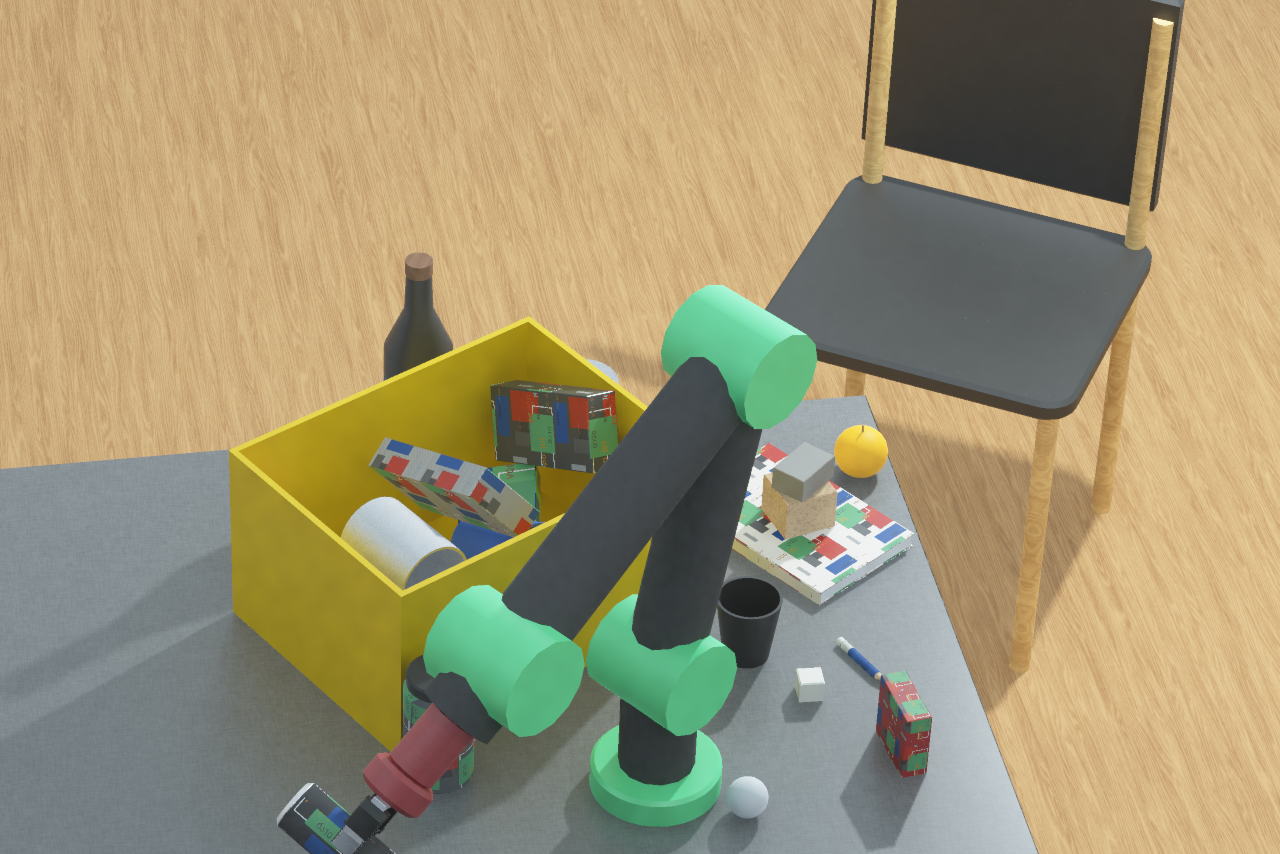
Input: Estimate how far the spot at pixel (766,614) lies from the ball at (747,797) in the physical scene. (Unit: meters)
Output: about 0.29 metres
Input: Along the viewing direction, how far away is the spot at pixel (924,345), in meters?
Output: about 5.73 metres
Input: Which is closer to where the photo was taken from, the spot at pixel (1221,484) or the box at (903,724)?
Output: the box at (903,724)
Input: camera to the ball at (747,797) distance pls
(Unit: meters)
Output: about 4.42 metres
